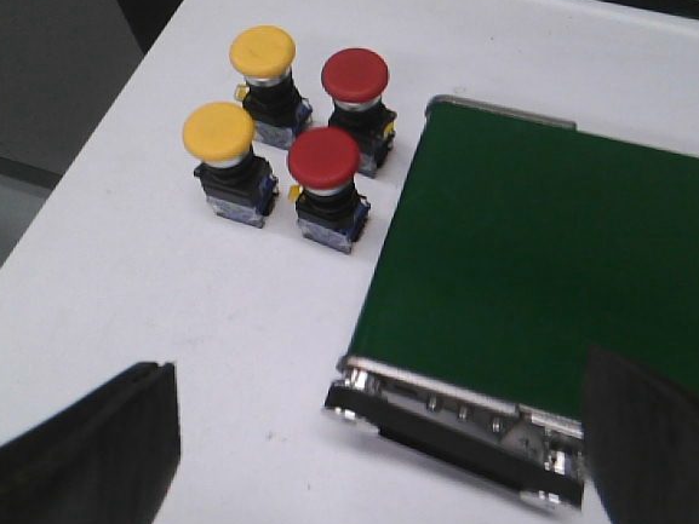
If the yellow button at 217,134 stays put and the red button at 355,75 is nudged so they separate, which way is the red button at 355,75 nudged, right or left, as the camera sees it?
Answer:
Right.
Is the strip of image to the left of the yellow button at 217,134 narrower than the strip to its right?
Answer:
Yes.
